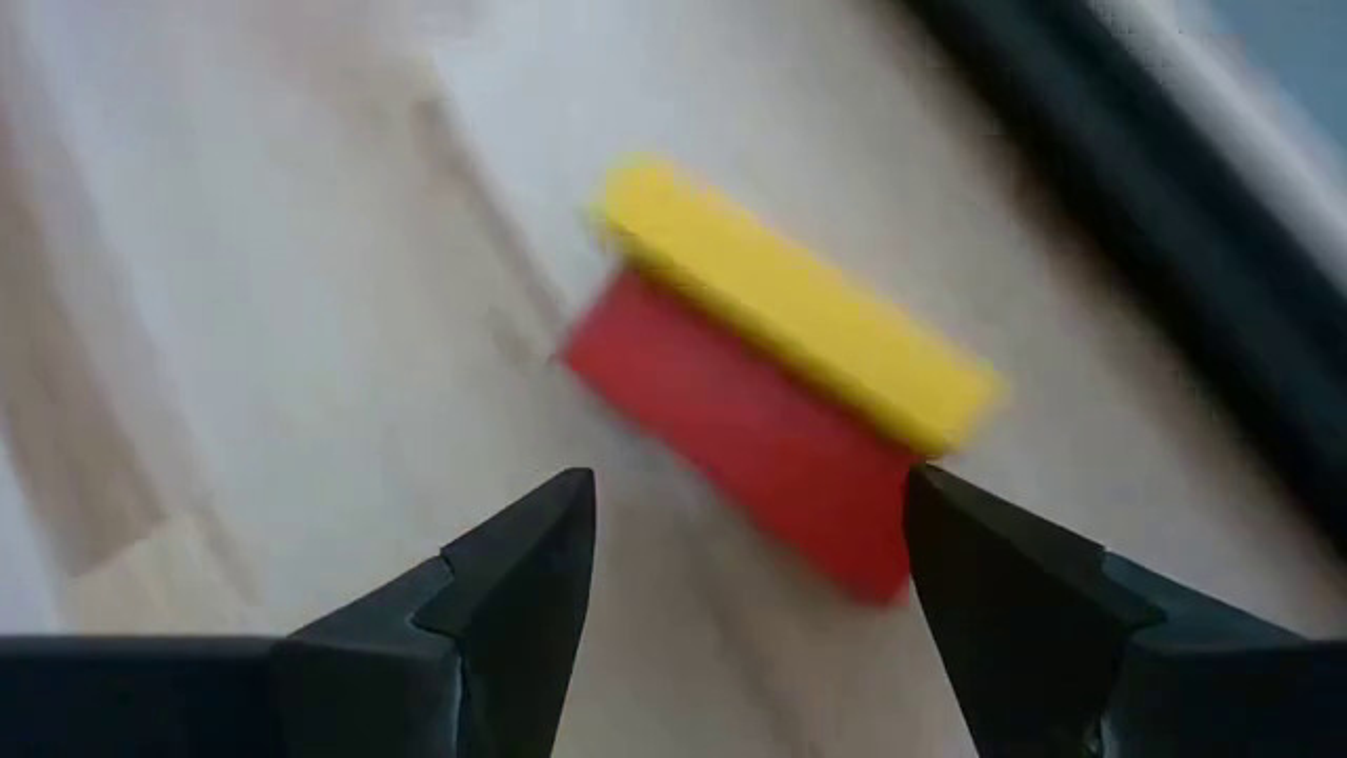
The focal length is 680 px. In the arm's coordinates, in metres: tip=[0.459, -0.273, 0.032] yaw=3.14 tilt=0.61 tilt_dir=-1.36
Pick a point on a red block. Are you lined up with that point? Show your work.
Red block: at (735, 430)
Going straight down, the gripper lands at: (752, 503)
Offset right in the picture ~ -0.003 m
Offset up in the picture ~ 0.013 m
Picture right, in the arm's axes = (cos(yaw), sin(yaw)) = (cos(3.14), sin(3.14)) = (-1.000, 0.002)
Picture up, in the arm's axes = (-sin(yaw), cos(yaw)) = (-0.002, -1.000)
Move = offset right * picture right + offset up * picture up = -0.003 * (-1.000, 0.002) + 0.013 * (-0.002, -1.000) = (0.003, -0.013) m
New position = tip + move = (0.459, -0.273) + (0.003, -0.013) = (0.462, -0.286) m
Length of the move = sqrt(0.003**2 + (-0.013)**2) = 0.013 m
Lined up (within 0.02 m)? 0.013 < 0.02, so yes
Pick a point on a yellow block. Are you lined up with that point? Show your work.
Yellow block: at (800, 306)
Going straight down, the gripper lands at: (752, 503)
Offset right in the picture ~ 0.010 m
Offset up in the picture ~ 0.032 m
Picture right, in the arm's axes = (cos(yaw), sin(yaw)) = (cos(3.14), sin(3.14)) = (-1.000, 0.002)
Picture up, in the arm's axes = (-sin(yaw), cos(yaw)) = (-0.002, -1.000)
Move = offset right * picture right + offset up * picture up = 0.010 * (-1.000, 0.002) + 0.032 * (-0.002, -1.000) = (-0.010, -0.032) m
New position = tip + move = (0.459, -0.273) + (-0.010, -0.032) = (0.449, -0.305) m
Length of the move = sqrt((-0.010)**2 + (-0.032)**2) = 0.034 m
Lined up (within 0.02 m)? 0.034 >= 0.02, so no
